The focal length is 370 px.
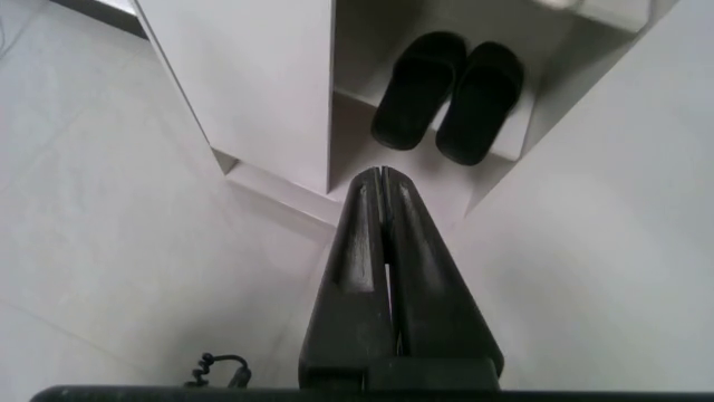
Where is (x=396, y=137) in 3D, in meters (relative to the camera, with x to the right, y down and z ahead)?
(0.059, -0.084, 0.504)

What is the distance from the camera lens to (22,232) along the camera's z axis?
0.80m

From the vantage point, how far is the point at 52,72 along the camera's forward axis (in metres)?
0.95

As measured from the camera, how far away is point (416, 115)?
511 mm

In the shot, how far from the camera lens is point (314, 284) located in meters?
0.75

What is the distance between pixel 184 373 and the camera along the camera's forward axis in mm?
700

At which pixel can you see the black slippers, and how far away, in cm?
(444,93), 52.5 cm

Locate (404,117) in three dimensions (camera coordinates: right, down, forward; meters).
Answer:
(0.071, -0.113, 0.512)

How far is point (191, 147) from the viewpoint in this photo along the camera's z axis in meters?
0.88

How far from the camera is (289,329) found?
72.3cm

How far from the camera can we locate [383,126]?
0.51m
